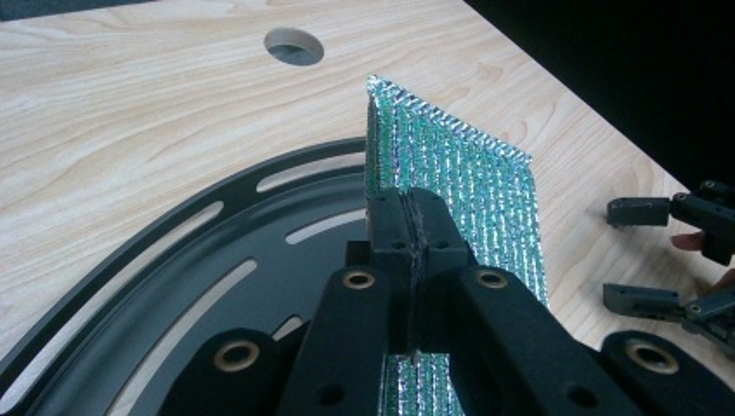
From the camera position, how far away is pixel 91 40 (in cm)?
25.8

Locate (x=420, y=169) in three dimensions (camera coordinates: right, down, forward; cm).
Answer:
(2.0, -1.5, 14.2)

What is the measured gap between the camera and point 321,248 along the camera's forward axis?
0.22m

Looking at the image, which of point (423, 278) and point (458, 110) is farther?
point (458, 110)

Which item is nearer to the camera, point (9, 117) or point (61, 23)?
point (9, 117)

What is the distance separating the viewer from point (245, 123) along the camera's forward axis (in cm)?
25.7

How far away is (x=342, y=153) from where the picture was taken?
0.23 metres

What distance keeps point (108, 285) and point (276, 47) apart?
0.783 feet

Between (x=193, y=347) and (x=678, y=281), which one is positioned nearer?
(x=193, y=347)

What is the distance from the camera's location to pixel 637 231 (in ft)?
1.03

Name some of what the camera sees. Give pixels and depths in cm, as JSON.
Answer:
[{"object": "black slotted tray", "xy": [186, 252], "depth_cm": 19.6}, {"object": "silvery-green foil pouch", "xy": [484, 196], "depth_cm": 16.1}]

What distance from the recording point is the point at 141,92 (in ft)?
0.81

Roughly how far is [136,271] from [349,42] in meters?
0.26

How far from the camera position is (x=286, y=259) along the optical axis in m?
0.21

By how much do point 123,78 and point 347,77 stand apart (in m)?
0.16

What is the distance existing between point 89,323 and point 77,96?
0.15m

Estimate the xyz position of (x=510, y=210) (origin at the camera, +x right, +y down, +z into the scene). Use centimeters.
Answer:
(6.3, 0.1, 16.6)

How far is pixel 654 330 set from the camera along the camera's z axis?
0.860 ft
